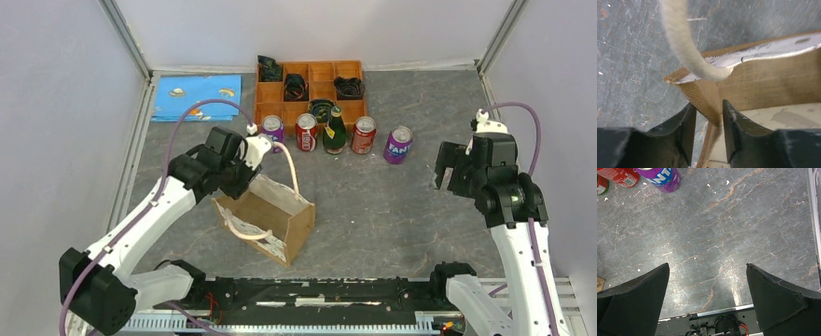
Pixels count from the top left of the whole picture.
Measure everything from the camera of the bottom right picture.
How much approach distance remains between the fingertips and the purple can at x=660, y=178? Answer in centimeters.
~18.9 cm.
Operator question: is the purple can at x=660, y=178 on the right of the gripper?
No.
